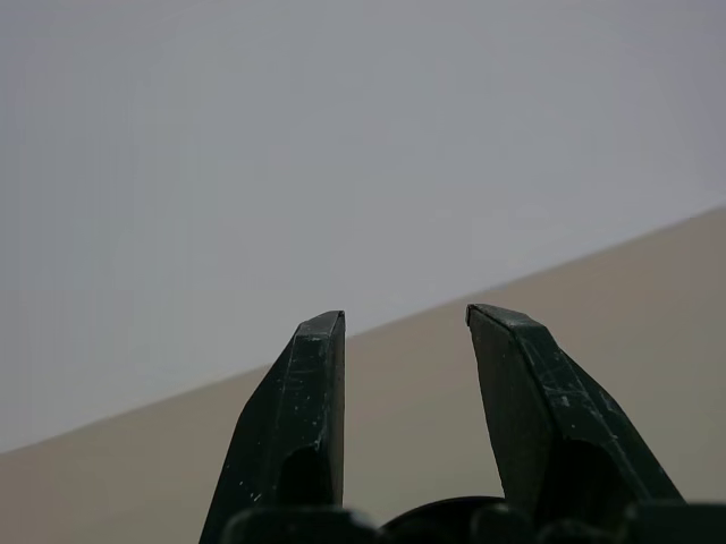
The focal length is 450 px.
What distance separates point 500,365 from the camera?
82 mm

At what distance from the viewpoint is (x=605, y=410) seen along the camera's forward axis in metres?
0.065

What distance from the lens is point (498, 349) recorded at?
0.084m

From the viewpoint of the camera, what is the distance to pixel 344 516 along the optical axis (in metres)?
0.057

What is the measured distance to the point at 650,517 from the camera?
0.055 meters

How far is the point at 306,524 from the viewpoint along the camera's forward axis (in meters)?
0.055

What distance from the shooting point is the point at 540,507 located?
6.7 cm

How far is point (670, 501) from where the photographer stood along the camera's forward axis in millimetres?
61

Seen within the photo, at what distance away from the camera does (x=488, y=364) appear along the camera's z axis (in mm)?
89
